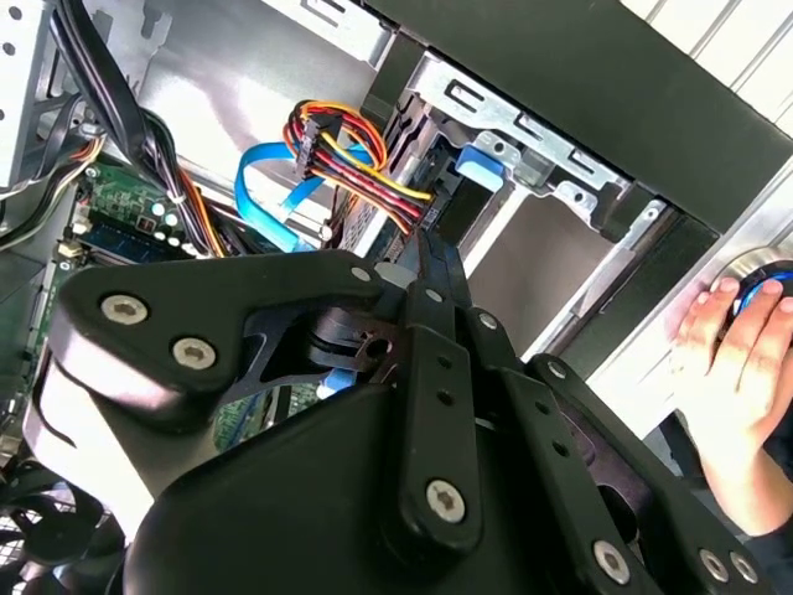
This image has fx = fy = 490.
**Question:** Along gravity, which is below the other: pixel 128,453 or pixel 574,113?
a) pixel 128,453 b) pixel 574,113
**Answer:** b

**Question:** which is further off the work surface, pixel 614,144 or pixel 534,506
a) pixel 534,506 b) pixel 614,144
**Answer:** a

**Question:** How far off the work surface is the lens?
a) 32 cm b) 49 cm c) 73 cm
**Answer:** a

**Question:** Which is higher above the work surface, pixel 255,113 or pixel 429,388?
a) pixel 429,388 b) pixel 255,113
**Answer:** a

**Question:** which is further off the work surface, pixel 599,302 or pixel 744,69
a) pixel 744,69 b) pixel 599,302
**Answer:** b

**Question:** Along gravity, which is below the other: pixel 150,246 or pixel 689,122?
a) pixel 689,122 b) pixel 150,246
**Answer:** b

